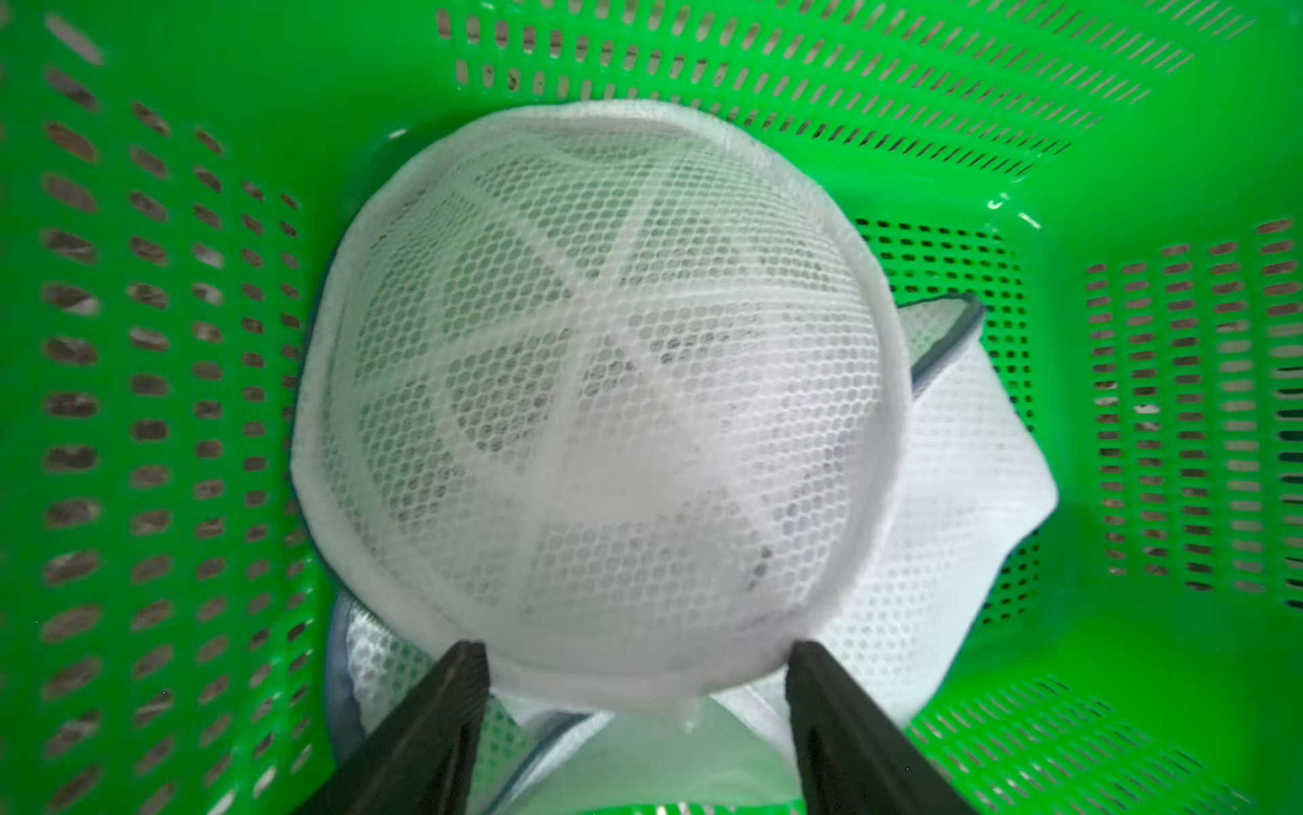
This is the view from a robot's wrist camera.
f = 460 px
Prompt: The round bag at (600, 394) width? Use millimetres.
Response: Somewhere near 141 mm.

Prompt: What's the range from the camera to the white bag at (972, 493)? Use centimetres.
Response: Its depth is about 12.6 cm.

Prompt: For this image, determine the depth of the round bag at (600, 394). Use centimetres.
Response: 9.4 cm, roughly.

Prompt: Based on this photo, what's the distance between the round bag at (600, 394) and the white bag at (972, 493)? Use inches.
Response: roughly 4.3 in

